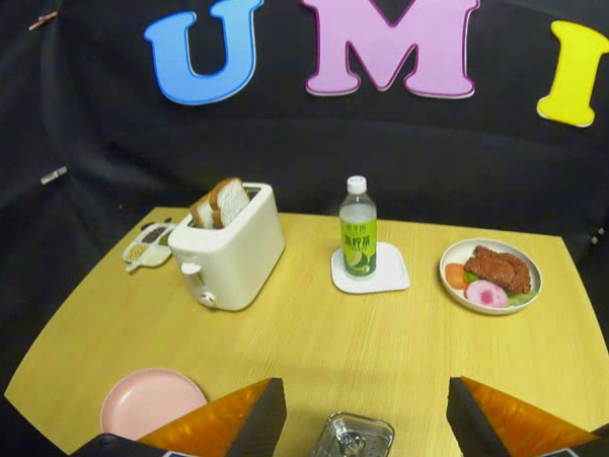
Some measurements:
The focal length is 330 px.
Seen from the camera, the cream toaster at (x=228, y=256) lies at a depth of 520 millimetres.
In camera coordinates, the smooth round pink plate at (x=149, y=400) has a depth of 419 millimetres.
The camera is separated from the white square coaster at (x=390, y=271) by 612 millimetres.
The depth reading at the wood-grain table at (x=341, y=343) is 492 millimetres.
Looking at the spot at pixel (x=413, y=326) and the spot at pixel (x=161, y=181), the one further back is the spot at pixel (x=161, y=181).
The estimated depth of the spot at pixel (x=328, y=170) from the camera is 791 millimetres.
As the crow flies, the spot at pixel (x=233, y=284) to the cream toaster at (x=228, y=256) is 64 millimetres.
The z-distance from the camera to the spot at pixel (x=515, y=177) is 661 millimetres.
